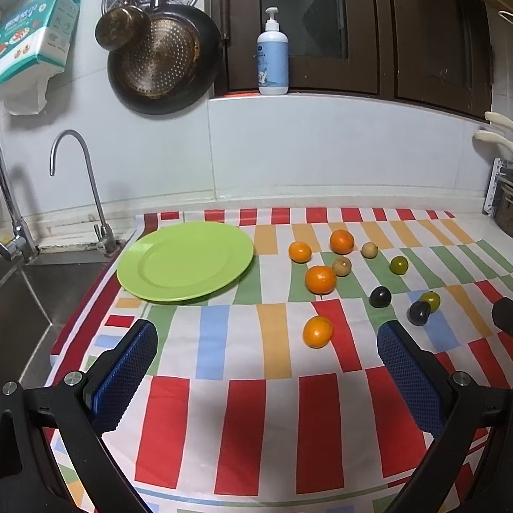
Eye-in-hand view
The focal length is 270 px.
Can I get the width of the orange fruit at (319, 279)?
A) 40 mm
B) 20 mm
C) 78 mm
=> A)
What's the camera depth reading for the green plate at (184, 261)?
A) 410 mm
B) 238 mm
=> A)
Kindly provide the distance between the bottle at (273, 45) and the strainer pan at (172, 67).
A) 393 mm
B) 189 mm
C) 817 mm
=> B)
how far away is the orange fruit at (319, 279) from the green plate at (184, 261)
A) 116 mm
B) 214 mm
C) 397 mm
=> B)
